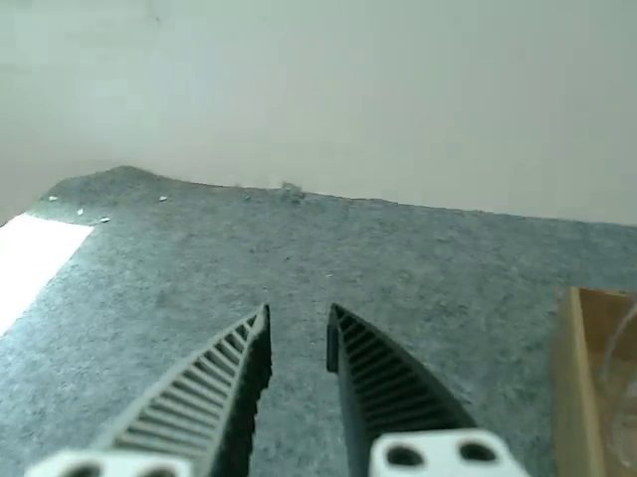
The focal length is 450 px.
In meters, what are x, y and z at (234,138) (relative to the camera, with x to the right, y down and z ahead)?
(-0.097, -0.120, 0.525)

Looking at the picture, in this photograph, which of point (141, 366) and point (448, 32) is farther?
point (448, 32)

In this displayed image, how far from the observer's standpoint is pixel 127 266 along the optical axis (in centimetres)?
39.7

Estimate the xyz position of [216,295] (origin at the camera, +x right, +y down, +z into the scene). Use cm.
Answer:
(-8.2, 4.4, 36.7)

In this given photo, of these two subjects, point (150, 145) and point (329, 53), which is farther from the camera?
point (150, 145)

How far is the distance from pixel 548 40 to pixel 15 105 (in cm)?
63.0

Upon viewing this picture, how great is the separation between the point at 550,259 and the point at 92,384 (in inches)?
14.86

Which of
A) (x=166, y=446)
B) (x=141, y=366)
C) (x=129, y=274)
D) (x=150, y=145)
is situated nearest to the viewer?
(x=166, y=446)

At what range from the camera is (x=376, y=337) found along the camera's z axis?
108 mm

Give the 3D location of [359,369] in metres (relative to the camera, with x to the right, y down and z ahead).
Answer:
(0.009, 0.028, 0.100)

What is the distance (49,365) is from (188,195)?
225mm

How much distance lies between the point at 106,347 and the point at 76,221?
7.22 inches

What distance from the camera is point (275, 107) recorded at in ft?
1.60

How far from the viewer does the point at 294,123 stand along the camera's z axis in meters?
0.49

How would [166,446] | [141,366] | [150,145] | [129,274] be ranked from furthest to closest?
1. [150,145]
2. [129,274]
3. [141,366]
4. [166,446]

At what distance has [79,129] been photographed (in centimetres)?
58.7

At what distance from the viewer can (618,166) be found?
0.41 m

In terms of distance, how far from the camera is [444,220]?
0.45m

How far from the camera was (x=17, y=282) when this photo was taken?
384 mm

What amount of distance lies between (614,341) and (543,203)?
198 mm

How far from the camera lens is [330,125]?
0.48 metres

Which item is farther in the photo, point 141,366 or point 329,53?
point 329,53

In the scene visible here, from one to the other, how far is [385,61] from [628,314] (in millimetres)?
287
